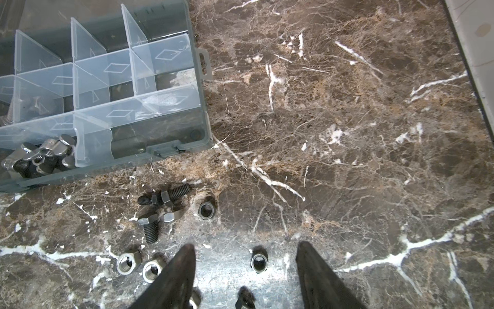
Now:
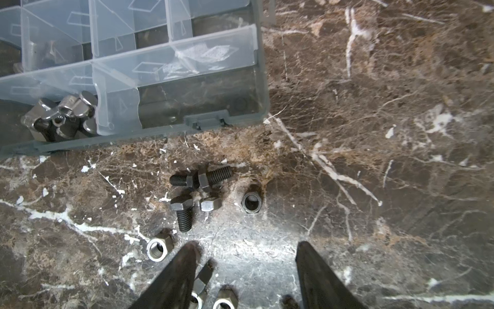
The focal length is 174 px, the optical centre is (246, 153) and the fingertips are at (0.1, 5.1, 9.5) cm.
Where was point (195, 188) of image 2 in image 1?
[160, 205]
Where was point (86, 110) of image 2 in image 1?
[65, 149]
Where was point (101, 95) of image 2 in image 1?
[80, 136]
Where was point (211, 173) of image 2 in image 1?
[172, 190]
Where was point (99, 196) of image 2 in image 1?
[72, 224]
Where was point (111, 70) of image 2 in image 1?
[89, 117]
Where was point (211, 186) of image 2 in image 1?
[173, 201]
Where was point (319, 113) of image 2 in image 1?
[254, 137]
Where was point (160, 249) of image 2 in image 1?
[129, 264]
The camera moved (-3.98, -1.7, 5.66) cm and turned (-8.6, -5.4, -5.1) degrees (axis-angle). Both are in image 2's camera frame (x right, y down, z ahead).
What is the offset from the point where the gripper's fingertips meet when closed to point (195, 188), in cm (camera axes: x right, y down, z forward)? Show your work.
In image 1: (160, 205)
Lens distortion: small, but non-square pixels can throw off triangulation
Estimated depth ~ 18.7 cm
Right of the camera ~ -5.4 cm
Down from the camera ~ 3.5 cm
From the fingertips = (right, down, depth) - fingertips = (-5.4, 3.5, 18.7) - (0.1, 5.1, 9.5) = (-5.5, -1.6, 9.2) cm
Is that point where the fingertips would close? no
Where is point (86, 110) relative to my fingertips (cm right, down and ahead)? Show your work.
In image 1: (65, 149)
Lens distortion: small
Corrected for the turn = (65, 149) rotated by (8.6, 5.4, 5.1) degrees = (95, 110)
Shift in x = 95 - 86 = 9 px, too small to triangulate
Estimated depth ~ 19.0 cm
Right of the camera ~ -17.5 cm
Down from the camera ~ -4.4 cm
From the fingertips = (right, down, depth) - fingertips = (-17.5, -4.4, 19.0) - (0.1, 5.1, 9.5) = (-17.6, -9.5, 9.5) cm
Is that point where the fingertips would close? no
